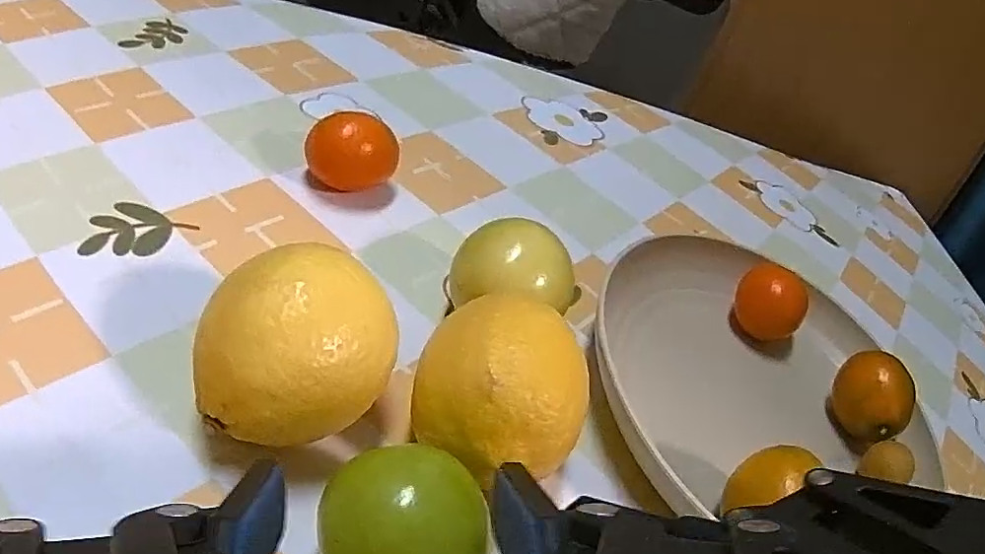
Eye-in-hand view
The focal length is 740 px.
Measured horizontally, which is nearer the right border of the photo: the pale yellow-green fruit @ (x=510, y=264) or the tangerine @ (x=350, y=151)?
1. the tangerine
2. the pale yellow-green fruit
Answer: 2. the pale yellow-green fruit
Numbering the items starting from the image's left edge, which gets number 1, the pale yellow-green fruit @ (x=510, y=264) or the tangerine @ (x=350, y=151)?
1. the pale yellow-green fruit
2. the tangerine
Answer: 2. the tangerine
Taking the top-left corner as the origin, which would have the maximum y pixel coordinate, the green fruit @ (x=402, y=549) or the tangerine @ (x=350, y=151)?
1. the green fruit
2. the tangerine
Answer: 1. the green fruit
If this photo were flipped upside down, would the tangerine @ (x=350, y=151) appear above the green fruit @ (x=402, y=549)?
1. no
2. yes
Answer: 1. no
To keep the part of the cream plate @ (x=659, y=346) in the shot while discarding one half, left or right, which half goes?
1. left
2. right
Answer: 1. left
